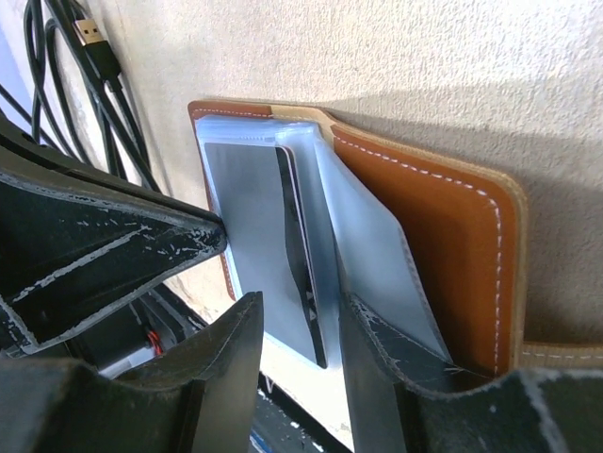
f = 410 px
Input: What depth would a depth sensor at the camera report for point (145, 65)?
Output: Estimated at 21 centimetres.
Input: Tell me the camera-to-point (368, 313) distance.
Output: Estimated at 12 centimetres.
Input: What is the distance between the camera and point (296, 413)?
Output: 24 centimetres.
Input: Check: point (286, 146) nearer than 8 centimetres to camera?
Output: no
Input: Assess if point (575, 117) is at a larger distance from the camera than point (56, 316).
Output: no
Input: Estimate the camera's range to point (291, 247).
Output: 14 centimetres.
